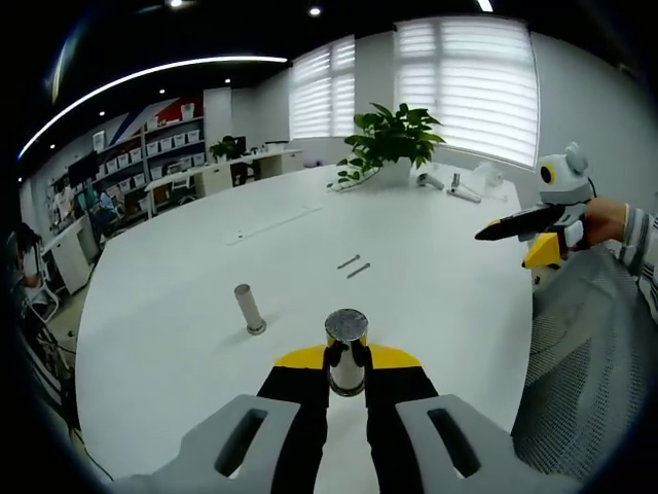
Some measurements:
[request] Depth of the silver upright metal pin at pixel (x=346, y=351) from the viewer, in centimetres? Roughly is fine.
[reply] Roughly 10 cm from the viewpoint.
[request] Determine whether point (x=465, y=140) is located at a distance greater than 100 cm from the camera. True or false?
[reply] true
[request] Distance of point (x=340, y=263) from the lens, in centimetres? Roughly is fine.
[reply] About 37 cm.
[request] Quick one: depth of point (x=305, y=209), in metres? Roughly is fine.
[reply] Approximately 0.61 m.
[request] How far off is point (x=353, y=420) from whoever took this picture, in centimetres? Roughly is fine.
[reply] Roughly 15 cm.
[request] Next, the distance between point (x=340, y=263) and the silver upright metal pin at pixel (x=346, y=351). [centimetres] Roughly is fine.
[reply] Around 28 cm.
